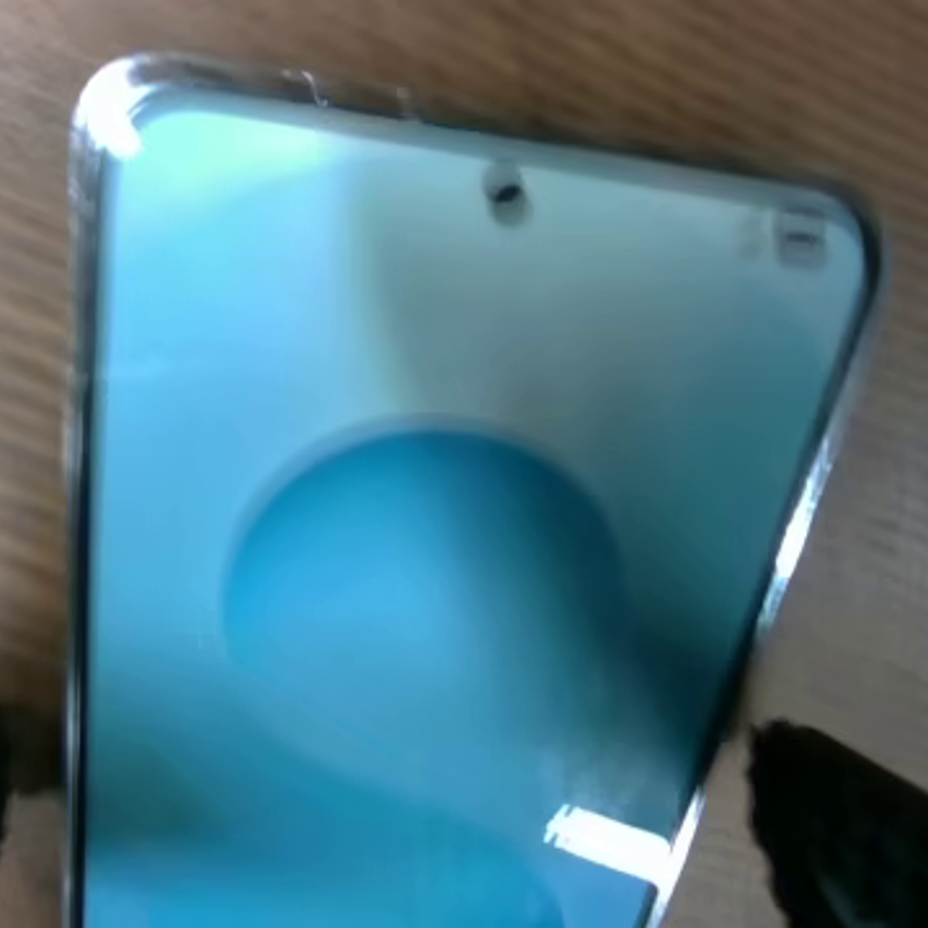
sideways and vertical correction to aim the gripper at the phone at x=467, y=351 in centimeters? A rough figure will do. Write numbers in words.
one centimetre right / five centimetres up
